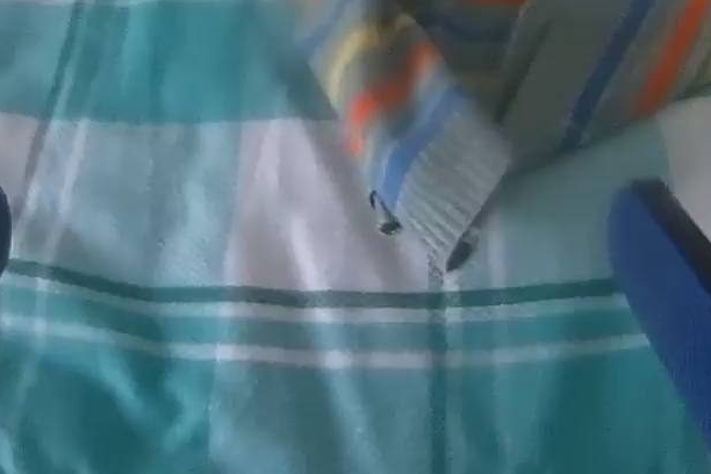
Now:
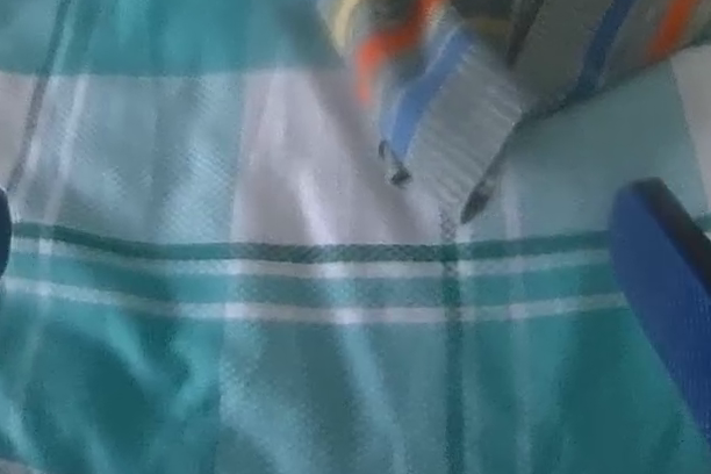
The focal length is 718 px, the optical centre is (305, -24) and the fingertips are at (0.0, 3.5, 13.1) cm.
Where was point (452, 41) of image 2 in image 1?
[443, 96]
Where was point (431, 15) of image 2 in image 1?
[423, 71]
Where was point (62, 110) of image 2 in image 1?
[61, 154]
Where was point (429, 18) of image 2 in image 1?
[421, 73]
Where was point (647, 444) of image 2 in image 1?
out of view
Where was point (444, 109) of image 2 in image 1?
[433, 162]
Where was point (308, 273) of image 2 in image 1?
[298, 317]
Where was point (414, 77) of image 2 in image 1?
[404, 130]
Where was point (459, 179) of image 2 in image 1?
[446, 229]
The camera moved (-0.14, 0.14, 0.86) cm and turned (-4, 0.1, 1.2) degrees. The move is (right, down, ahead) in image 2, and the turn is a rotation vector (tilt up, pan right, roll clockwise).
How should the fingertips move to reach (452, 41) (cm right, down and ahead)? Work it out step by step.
Match in image 1: (443, 96)
Lens distortion: too large to triangulate
Depth: about 22.4 cm
Right of the camera = (x - centre x) * depth / focal length = (452 - 305) * 22.4 / 718 = 4.6 cm
Down from the camera = (y - centre y) * depth / focal length = (41 - (-24)) * 22.4 / 718 = 2.0 cm
Offset = (right, down, depth) - fingertips = (4.6, 2.0, 22.4) - (0.0, 3.5, 13.1) = (4.6, -1.5, 9.3) cm
Would the fingertips close on that exact spot? no
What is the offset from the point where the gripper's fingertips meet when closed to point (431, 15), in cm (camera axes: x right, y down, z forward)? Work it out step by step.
Match in image 1: (423, 71)
Lens distortion: too large to triangulate
Depth: about 23.8 cm
Right of the camera = (x - centre x) * depth / focal length = (431 - 305) * 23.8 / 718 = 4.2 cm
Down from the camera = (y - centre y) * depth / focal length = (15 - (-24)) * 23.8 / 718 = 1.3 cm
Offset = (right, down, depth) - fingertips = (4.2, 1.3, 23.8) - (0.0, 3.5, 13.1) = (4.2, -2.2, 10.7) cm
Would the fingertips close on that exact spot? no
